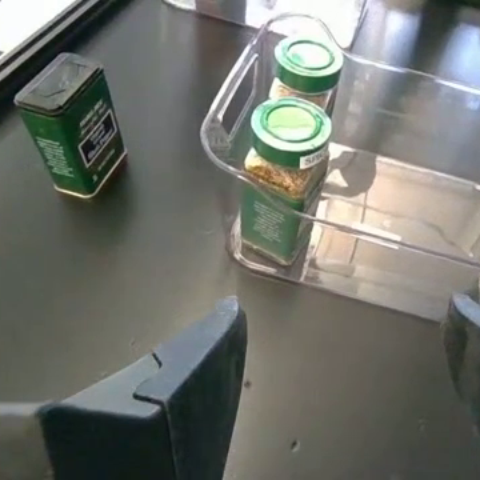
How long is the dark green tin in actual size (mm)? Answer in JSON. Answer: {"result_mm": 89}
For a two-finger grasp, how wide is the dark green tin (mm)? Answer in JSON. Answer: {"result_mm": 57}
